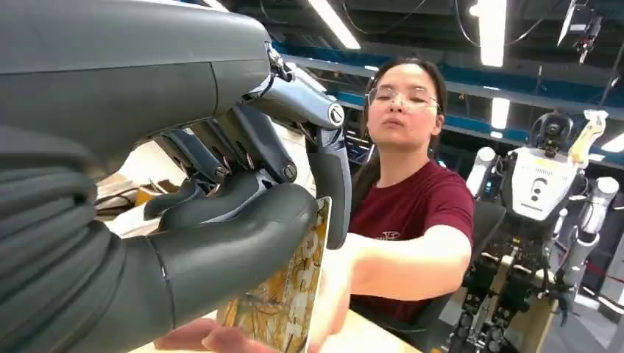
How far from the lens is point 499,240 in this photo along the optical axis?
5.429 ft

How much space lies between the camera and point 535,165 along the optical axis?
147.6 cm

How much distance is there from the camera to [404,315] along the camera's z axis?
645 mm

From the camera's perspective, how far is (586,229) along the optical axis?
1.396 metres

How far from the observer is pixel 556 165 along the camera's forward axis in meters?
1.436

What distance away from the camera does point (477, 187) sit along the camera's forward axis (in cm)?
164.9

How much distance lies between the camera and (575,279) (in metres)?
1.443

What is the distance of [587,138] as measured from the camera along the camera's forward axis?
1.408m

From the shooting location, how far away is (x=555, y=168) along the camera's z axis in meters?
1.436
